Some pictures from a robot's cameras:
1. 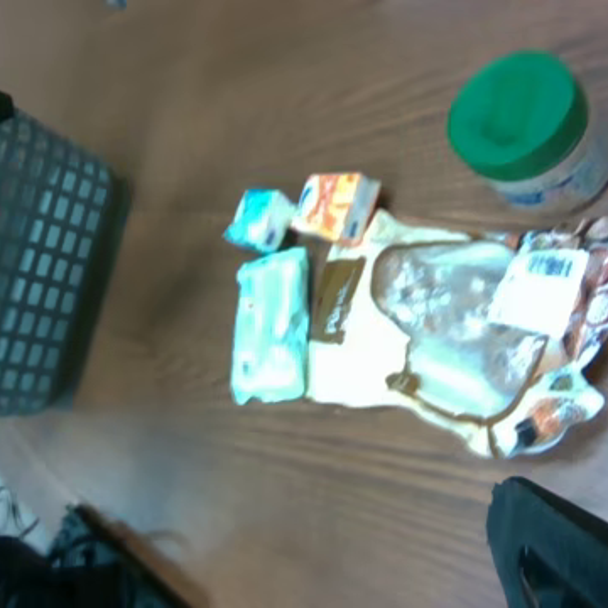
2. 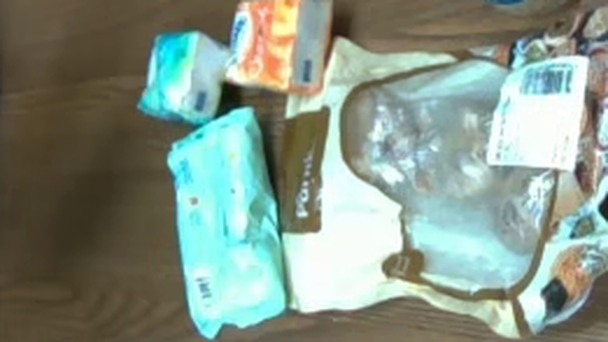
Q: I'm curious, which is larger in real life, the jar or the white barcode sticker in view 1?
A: The jar
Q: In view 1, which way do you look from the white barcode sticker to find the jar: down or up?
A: Up
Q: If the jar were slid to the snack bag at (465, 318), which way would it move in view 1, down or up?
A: Down
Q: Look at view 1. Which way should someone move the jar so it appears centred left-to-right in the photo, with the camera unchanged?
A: Left
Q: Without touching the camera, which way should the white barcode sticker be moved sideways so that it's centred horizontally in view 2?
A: Left
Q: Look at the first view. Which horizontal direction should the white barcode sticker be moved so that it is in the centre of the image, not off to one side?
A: Left
